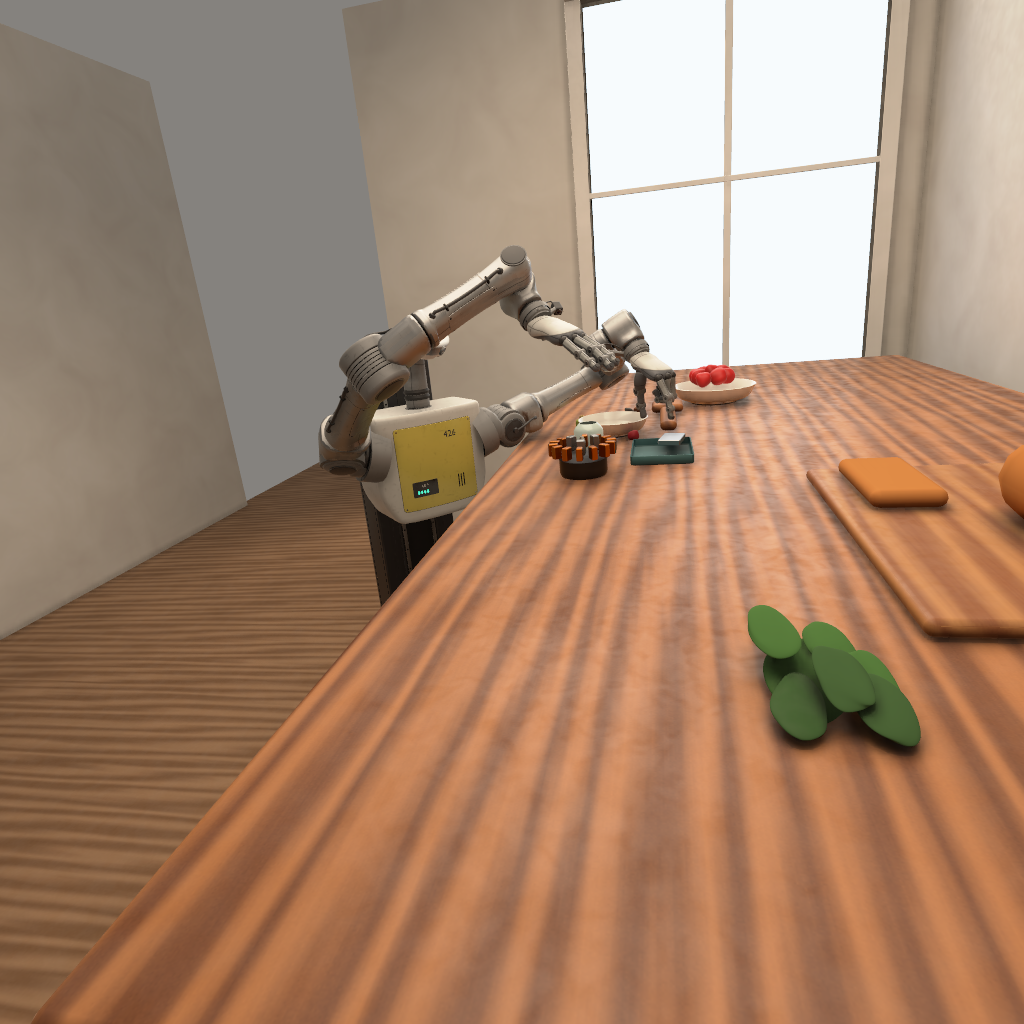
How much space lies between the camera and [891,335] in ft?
10.149

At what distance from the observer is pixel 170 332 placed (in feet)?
13.334

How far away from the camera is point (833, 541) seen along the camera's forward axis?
3.179 feet

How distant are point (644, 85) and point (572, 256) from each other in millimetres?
779

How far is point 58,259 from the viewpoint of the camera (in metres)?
3.314

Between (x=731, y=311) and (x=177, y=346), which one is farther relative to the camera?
(x=177, y=346)

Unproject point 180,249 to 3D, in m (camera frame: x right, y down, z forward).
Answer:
(-2.120, -1.679, 4.164)

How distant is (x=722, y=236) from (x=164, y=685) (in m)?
3.083

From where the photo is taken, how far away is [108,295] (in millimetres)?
3611

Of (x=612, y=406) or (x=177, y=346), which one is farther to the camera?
(x=177, y=346)

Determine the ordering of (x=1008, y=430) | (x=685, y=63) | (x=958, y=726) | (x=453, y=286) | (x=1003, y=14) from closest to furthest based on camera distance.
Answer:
(x=958, y=726) → (x=1008, y=430) → (x=1003, y=14) → (x=685, y=63) → (x=453, y=286)

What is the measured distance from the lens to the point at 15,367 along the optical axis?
10.109 ft

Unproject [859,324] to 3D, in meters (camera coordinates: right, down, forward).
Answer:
(1.637, -0.883, 3.066)

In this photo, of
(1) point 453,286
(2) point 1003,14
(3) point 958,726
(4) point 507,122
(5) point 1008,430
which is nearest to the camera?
(3) point 958,726

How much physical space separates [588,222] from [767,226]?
82.7 cm

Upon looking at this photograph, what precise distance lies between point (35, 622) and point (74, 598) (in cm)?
24.7

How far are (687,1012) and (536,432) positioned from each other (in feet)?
5.405

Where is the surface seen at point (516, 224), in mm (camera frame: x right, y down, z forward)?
(23, -1447, 3276)

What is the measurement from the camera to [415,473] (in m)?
1.635

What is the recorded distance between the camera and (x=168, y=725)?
7.274 feet

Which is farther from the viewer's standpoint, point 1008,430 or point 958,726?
point 1008,430

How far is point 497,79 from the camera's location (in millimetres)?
3084

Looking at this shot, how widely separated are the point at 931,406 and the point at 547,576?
4.650 ft
